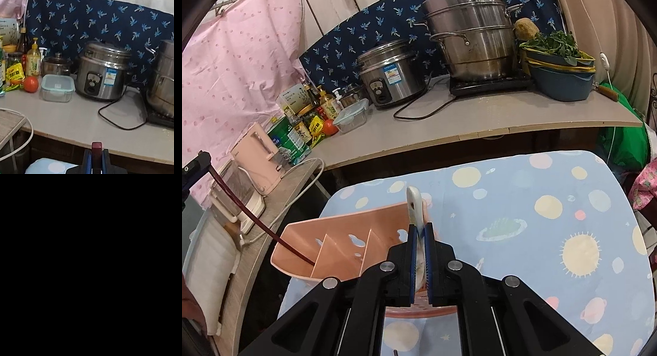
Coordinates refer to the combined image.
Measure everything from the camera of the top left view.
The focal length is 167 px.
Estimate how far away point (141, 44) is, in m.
0.902
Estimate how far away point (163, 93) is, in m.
0.666
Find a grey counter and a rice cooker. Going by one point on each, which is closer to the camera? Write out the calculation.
Grey counter: at (85, 121), depth ~ 61.8 cm
Rice cooker: at (101, 72), depth ~ 71.1 cm
Depths: 61.8 < 71.1
Closer: grey counter
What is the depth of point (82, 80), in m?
0.755
